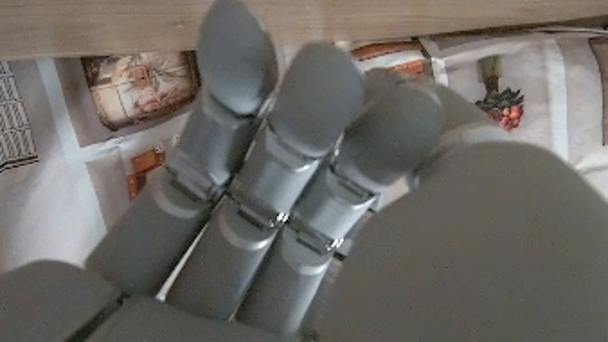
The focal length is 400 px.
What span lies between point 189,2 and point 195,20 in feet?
0.144

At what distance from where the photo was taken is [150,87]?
51.8 centimetres

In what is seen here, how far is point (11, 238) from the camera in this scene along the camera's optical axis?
1.562 feet

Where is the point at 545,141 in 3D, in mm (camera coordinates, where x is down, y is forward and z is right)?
(-39, 628, 373)

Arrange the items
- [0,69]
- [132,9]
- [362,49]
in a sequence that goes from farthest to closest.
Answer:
[362,49], [0,69], [132,9]

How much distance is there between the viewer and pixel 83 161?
496 millimetres

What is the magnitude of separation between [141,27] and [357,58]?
0.925ft

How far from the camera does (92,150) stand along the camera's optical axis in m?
0.499

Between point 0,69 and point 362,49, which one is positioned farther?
point 362,49

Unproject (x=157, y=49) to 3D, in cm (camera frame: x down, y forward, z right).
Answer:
(-13.2, 50.1, -17.6)

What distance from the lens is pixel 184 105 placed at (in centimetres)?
52.1

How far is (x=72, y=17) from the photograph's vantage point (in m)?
0.389

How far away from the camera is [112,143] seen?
0.505 metres

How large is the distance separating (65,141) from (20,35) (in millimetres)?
124

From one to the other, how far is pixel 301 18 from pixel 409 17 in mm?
143

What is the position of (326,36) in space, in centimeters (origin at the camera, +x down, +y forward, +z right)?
(-15.8, 54.7, 2.9)

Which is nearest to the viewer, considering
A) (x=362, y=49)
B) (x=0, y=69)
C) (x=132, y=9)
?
(x=132, y=9)

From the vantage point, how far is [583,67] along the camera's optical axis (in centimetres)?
63.4

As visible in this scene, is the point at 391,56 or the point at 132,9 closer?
the point at 132,9

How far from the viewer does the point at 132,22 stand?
0.421 m

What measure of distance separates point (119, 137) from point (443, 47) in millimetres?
459

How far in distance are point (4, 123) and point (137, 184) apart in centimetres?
15.8

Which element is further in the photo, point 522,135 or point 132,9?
point 522,135
